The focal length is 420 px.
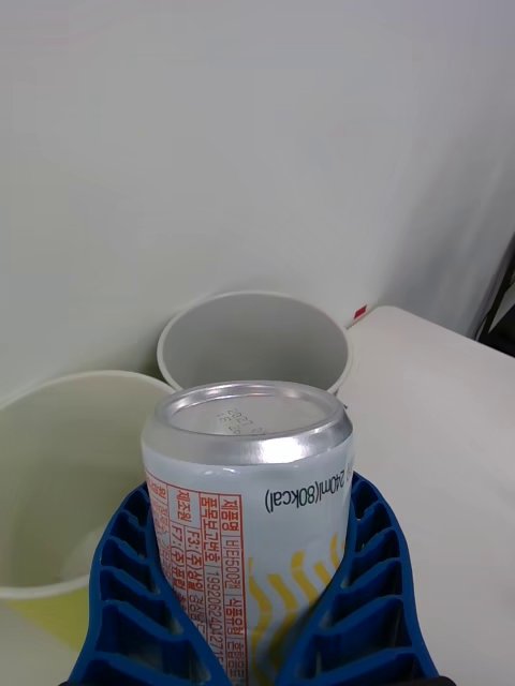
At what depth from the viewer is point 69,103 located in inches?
12.52

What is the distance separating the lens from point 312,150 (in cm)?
52.1

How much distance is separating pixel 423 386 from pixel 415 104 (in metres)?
0.46

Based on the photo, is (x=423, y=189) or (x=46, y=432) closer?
(x=46, y=432)

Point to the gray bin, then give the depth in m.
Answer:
(255,339), 0.554 m

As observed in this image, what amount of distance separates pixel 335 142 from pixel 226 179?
0.18 m

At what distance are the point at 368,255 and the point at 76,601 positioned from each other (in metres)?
0.65

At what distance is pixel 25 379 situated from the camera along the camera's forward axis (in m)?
0.40

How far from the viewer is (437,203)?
82.4cm

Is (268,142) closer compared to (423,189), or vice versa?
(268,142)

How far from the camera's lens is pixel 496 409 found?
2.296 feet

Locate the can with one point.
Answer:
(250,504)

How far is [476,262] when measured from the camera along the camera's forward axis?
116.5 centimetres

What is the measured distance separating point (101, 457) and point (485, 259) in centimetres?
117.8

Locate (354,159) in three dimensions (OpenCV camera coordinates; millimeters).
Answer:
(137, -259, 584)

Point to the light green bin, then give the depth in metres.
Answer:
(64, 430), 0.427 metres

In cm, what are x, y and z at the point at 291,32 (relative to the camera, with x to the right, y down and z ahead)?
(3.6, -31.6, 42.2)

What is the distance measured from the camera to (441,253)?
957mm

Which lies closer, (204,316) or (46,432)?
(46,432)

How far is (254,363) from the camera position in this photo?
56.8 cm
